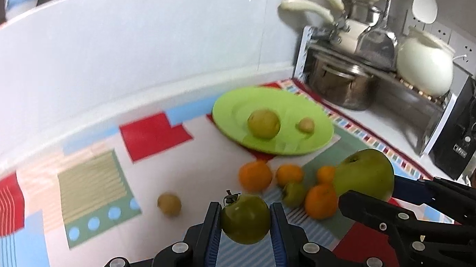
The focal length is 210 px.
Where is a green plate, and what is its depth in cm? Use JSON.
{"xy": [233, 107], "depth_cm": 39.0}
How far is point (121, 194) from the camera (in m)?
0.23
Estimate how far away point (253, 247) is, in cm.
20.6
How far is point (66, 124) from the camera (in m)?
0.24
